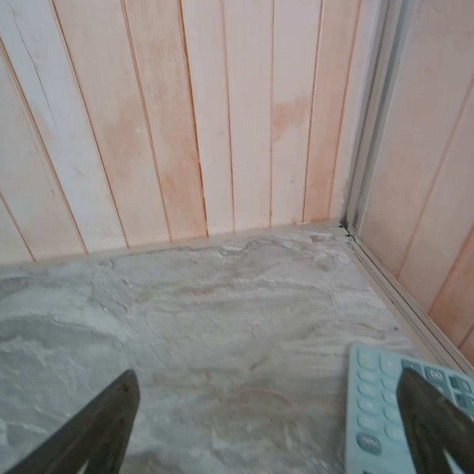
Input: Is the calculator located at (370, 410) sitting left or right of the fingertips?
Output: right
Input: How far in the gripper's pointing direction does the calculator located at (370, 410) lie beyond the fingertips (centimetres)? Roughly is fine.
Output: about 8 cm
